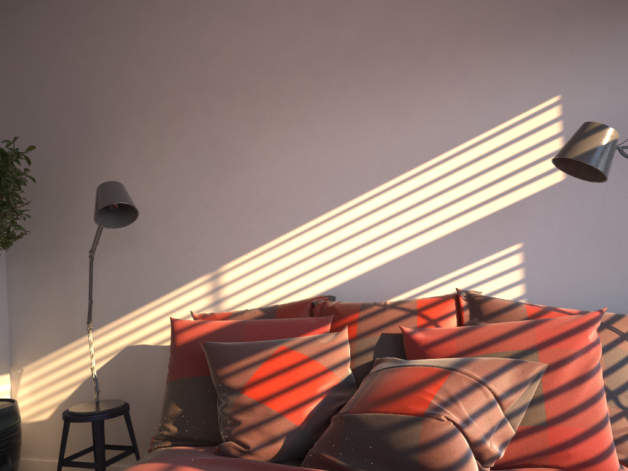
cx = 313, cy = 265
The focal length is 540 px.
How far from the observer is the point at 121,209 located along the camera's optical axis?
2.56 metres

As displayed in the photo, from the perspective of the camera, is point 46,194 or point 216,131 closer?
point 216,131

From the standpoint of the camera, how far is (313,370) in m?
2.05

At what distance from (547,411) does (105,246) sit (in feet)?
8.35

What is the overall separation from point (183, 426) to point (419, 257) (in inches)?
51.6

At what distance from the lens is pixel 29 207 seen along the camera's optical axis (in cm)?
341

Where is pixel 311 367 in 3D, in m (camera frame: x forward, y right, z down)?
(2.06, -0.01, 0.39)

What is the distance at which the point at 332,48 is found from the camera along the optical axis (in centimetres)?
275

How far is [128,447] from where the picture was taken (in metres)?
2.99

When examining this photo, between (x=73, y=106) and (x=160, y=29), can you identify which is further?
(x=73, y=106)

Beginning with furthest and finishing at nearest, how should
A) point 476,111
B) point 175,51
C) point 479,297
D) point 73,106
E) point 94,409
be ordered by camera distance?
point 73,106, point 175,51, point 94,409, point 476,111, point 479,297

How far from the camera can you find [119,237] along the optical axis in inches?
125

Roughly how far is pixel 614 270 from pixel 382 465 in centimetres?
146

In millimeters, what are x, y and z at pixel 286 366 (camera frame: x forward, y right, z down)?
(2052, -105, 382)

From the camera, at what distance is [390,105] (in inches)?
105

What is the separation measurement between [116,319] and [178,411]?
4.04 feet

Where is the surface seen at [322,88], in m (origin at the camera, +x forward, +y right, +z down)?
(2.77, 0.04, -0.90)

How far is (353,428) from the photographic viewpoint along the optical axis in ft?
5.49

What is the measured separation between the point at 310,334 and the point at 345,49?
1.45m

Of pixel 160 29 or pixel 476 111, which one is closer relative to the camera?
pixel 476 111

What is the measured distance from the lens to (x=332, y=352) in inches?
84.5

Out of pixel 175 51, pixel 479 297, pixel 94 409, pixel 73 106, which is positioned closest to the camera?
pixel 479 297

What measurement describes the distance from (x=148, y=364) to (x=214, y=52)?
179 centimetres
